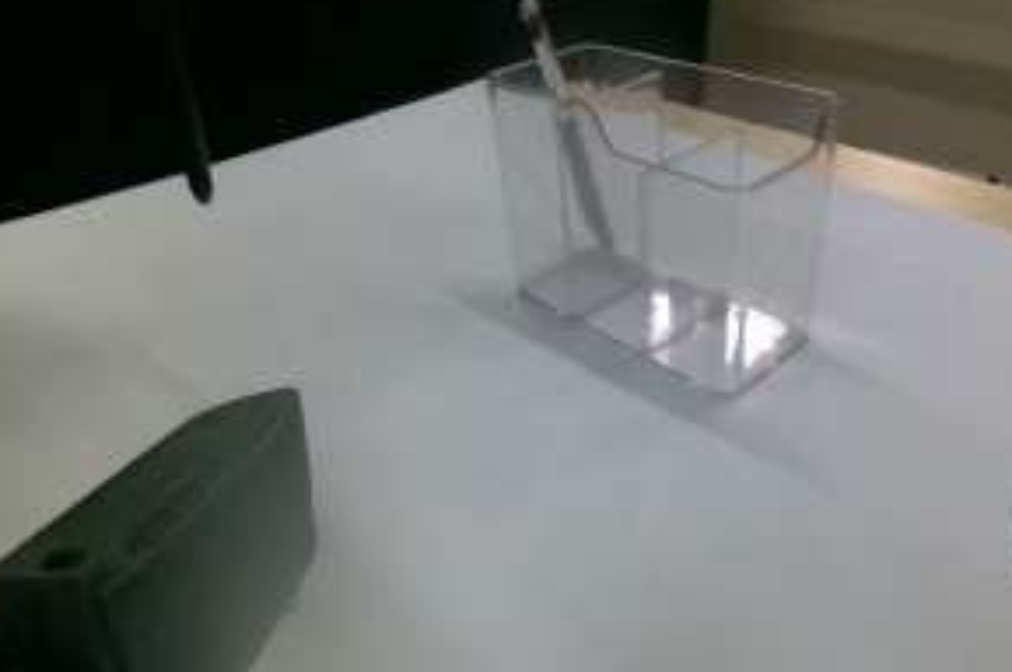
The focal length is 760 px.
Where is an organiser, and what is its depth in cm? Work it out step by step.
Pixel: (698, 148)
Edge pixels: (505, 195), (817, 243)
Size in the image = sqrt((817 - 505)^2 + (243 - 195)^2) = 316 px
Real size ≈ 13.0 cm
Distance from the camera = focal length * real size / size in the image = 760 * 13.0 / 316 = 31.3 cm
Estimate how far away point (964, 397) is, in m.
0.28
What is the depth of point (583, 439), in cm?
27.5
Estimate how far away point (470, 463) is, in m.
0.27
